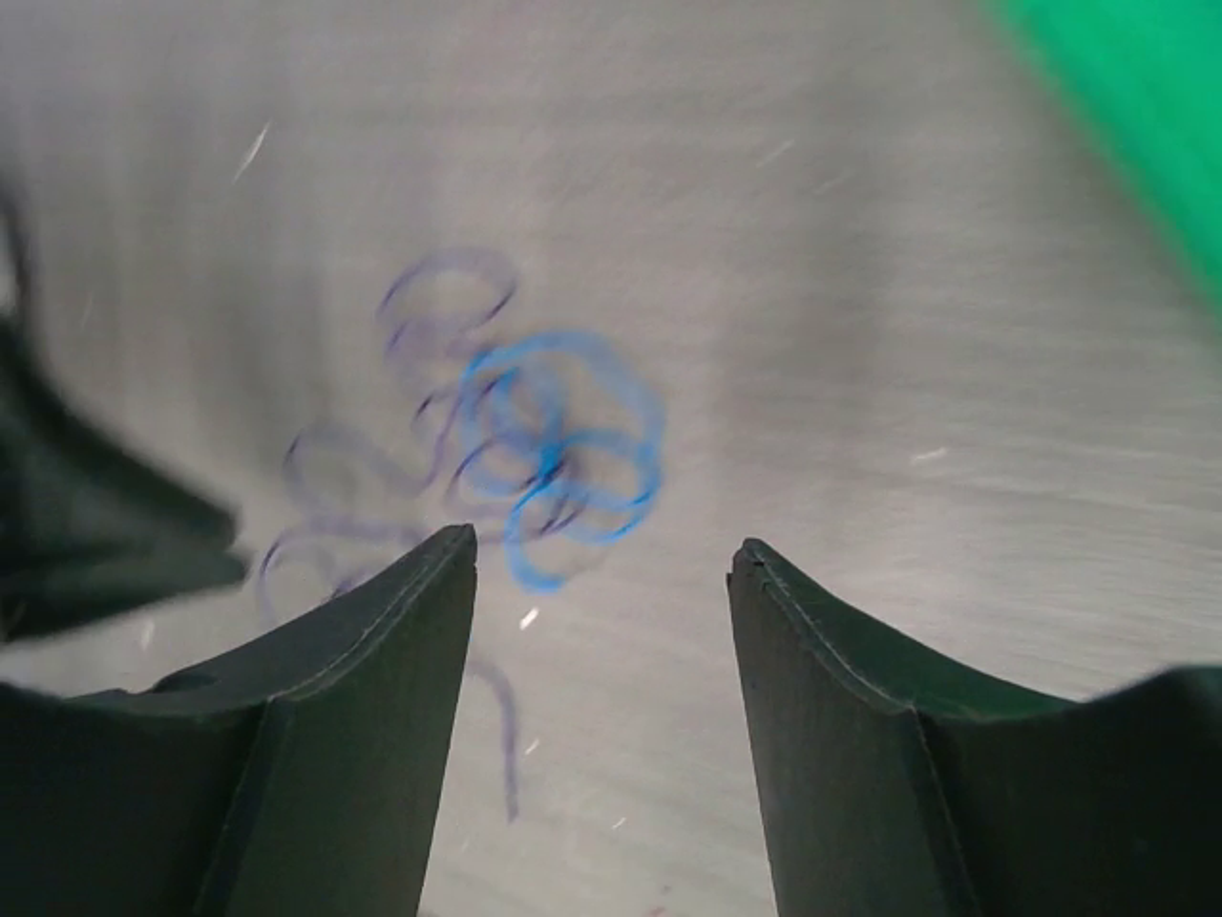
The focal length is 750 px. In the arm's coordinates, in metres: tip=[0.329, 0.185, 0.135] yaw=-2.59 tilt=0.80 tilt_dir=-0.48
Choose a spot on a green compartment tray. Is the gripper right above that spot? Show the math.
Green compartment tray: pixel (1135, 65)
Where the gripper would land: (773, 445)
Error right in the picture ≈ 0.087 m
Error up in the picture ≈ 0.101 m
Picture right, in the arm's axes = (cos(yaw), sin(yaw)) = (cos(-2.59), sin(-2.59)) = (-0.852, -0.524)
Picture up, in the arm's axes = (-sin(yaw), cos(yaw)) = (0.524, -0.852)
Move = error right × picture right + error up × picture up = 0.087 × (-0.852, -0.524) + 0.101 × (0.524, -0.852) = (-0.021, -0.132) m
Target = tip + move = (0.329, 0.185) + (-0.021, -0.132) = (0.308, 0.053) m
Distance to move = √((-0.021)² + (-0.132)²) = 0.134 m
Lined up (within 0.02 m)? 0.134 ≥ 0.02, so no
